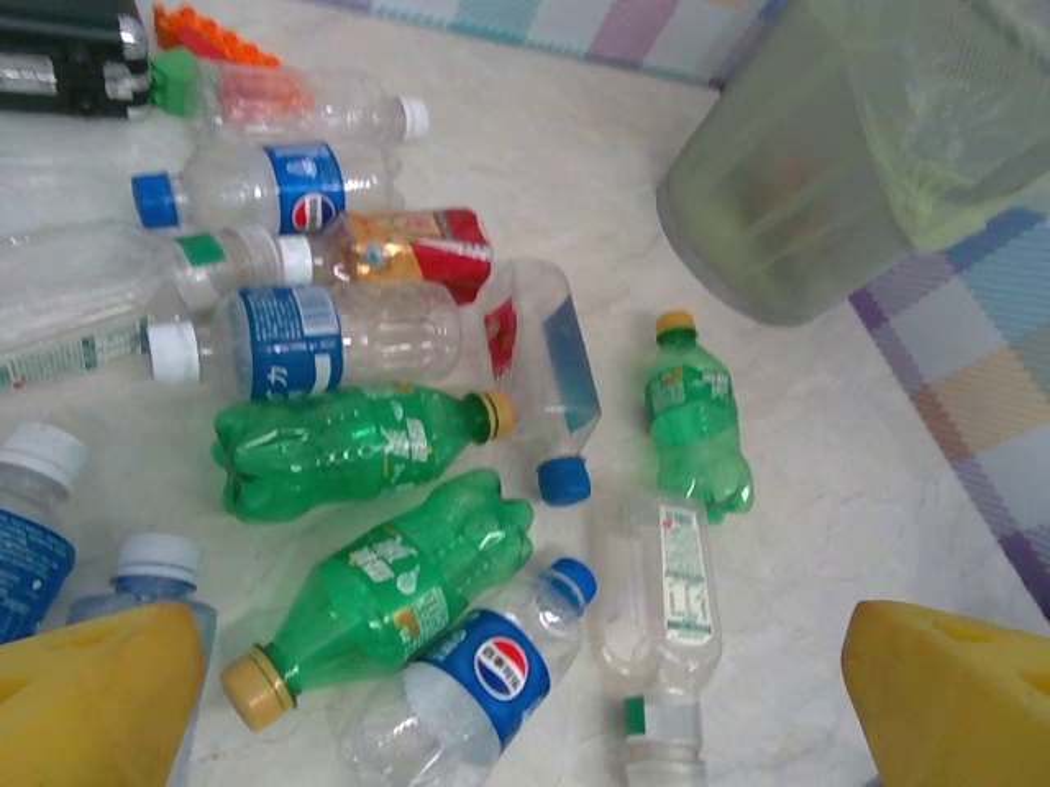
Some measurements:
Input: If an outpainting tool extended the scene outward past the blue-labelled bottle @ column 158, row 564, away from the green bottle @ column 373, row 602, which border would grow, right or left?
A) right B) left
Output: B
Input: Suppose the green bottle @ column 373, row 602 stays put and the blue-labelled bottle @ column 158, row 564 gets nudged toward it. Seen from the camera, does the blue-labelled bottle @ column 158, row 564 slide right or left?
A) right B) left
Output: A
